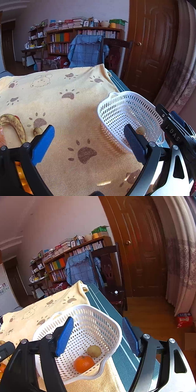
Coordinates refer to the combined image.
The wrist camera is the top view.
The distance from the camera to the blue cloth seen at (86, 51) comes out to 123 cm.
The yellow paw-print towel seen at (59, 105) and the wooden door seen at (150, 45) sit about 151 cm from each other.
Measured point to point, the white perforated basket seen at (126, 111) and the small round fruit seen at (37, 131) are 27 cm apart.
In this photo, of the yellow paw-print towel seen at (59, 105) and the spotted banana seen at (14, 125), the one closer to the camera is the spotted banana.
The distance of the spot at (78, 118) from the spotted banana seen at (14, 125) is about 19 cm.
The camera sees the small round fruit seen at (37, 131) at a depth of 18 cm.
